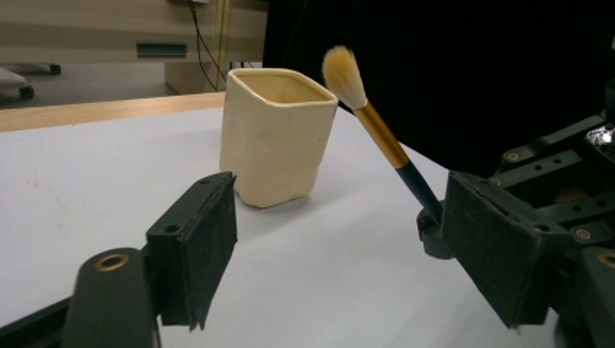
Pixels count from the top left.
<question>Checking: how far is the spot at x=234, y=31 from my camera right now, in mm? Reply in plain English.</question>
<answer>Relative to the camera, the spot at x=234, y=31 sits at a depth of 1520 mm.</answer>
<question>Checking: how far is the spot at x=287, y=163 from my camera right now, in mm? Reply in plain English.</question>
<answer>Relative to the camera, the spot at x=287, y=163 sits at a depth of 275 mm.</answer>
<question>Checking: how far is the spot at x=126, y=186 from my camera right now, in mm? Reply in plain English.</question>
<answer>Relative to the camera, the spot at x=126, y=186 sits at a depth of 285 mm.</answer>
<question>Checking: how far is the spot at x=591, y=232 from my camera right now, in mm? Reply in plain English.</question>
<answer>Relative to the camera, the spot at x=591, y=232 sits at a depth of 138 mm.</answer>
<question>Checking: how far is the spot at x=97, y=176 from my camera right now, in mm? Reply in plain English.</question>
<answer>Relative to the camera, the spot at x=97, y=176 sits at a depth of 288 mm.</answer>
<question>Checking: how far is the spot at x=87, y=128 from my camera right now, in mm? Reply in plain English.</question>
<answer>Relative to the camera, the spot at x=87, y=128 sits at a depth of 344 mm.</answer>
